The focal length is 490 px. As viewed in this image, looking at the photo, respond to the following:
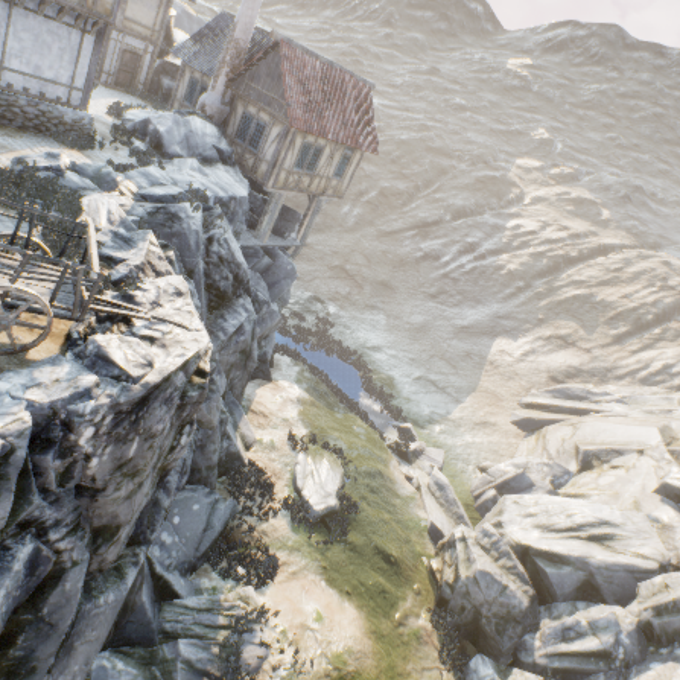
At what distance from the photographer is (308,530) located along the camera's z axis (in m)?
17.5

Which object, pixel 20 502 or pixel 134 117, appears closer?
pixel 20 502

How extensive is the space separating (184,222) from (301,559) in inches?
441

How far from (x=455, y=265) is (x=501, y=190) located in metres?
17.7

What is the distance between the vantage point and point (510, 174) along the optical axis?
196 ft

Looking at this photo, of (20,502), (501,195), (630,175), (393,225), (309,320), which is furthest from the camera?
(630,175)

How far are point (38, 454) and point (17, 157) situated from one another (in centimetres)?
978

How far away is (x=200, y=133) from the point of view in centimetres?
1990

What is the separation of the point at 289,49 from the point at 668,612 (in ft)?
80.9

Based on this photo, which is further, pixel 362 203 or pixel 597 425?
pixel 362 203

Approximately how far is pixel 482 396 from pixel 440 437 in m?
6.30

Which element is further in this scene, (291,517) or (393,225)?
(393,225)

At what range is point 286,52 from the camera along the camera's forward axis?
19749mm

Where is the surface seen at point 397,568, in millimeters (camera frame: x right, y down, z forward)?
(2066, 8100, 18527)

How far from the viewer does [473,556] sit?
59.1 feet

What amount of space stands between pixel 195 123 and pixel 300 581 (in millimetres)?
17765

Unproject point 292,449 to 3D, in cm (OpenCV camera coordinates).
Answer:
(-194, 435, 2040)

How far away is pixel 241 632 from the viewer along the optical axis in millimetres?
12639

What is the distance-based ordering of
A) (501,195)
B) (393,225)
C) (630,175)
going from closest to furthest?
(393,225) < (501,195) < (630,175)

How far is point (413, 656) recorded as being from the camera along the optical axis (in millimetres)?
15883

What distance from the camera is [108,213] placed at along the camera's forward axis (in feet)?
39.1

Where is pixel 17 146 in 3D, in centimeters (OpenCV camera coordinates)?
(-934, -562, 1344)

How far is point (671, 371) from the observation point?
3643 centimetres
